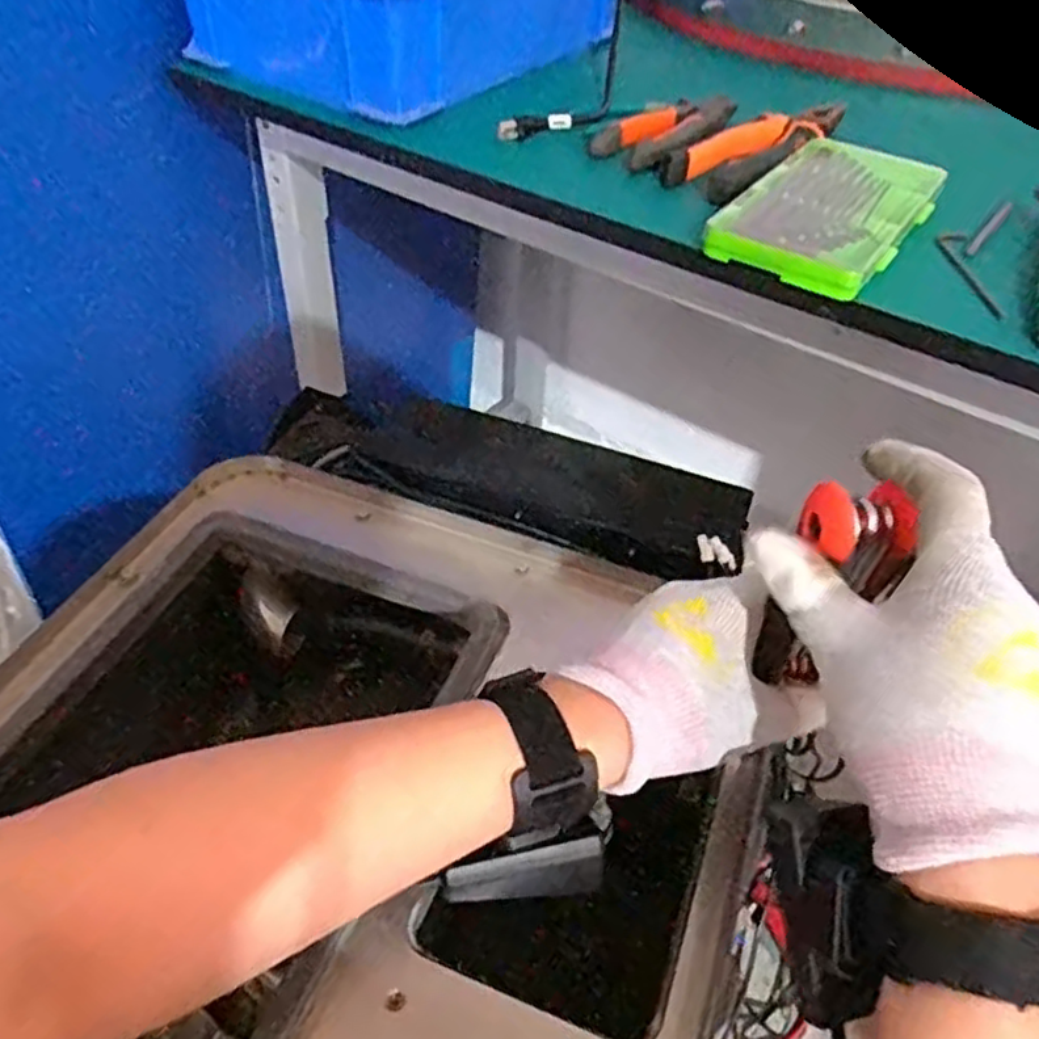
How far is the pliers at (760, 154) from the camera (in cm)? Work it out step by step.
Edge pixels: (663, 187), (843, 105)
True size across the line of sight ≈ 14.6 cm
Apparent size = √((843 - 663)² + (187 - 105)²) = 198 px
Focal length ≈ 850 px
Distance = focal length · true size / apparent size = 850 · 14.6 / 198 = 62.7 cm
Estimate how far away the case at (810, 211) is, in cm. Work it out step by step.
Edge pixels: (703, 250), (946, 172)
True size across the line of sight ≈ 16.5 cm
Apparent size = √((946 - 703)² + (250 - 172)²) = 255 px
Distance = focal length · true size / apparent size = 850 · 16.5 / 255 = 55.0 cm
